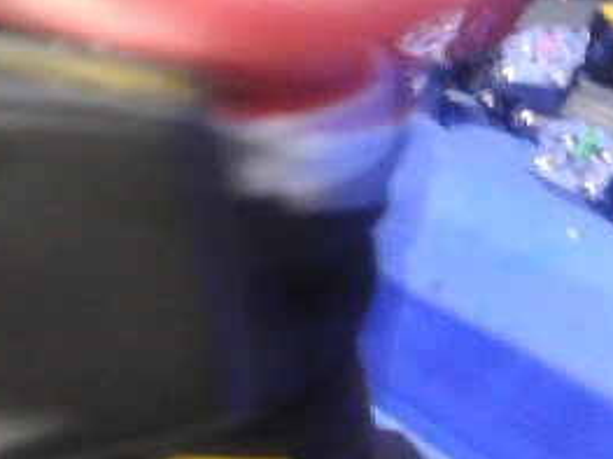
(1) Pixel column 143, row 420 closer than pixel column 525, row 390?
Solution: yes
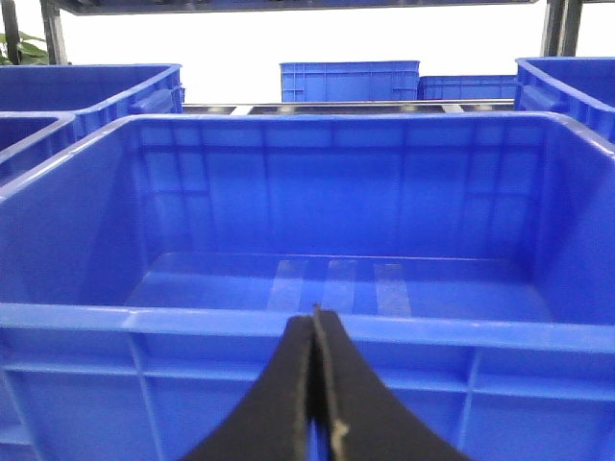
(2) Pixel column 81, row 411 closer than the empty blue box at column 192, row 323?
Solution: no
